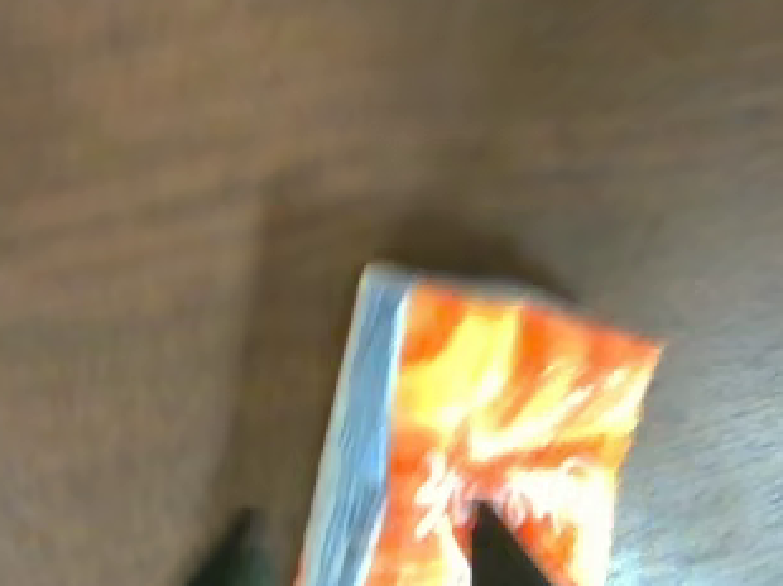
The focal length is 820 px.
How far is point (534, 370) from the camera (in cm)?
13.7
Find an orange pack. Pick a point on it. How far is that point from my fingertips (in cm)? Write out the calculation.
Where the fingertips would meet: at (365, 547), depth: about 9.5 cm
Orange pack: at (486, 407), depth: about 13.5 cm
Forward = object depth - fingertip depth = 13.5 - 9.5 = 4.0 cm
Right of the fingertips: about 1.9 cm
Down from the fingertips: about -0.9 cm
Straight-line distance = sqrt(forward^2 + right^2 + down^2) = sqrt(4.0^2 + 1.9^2 + (-0.9)^2) = 4.5 cm
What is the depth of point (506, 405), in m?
0.136
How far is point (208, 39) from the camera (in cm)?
14.7
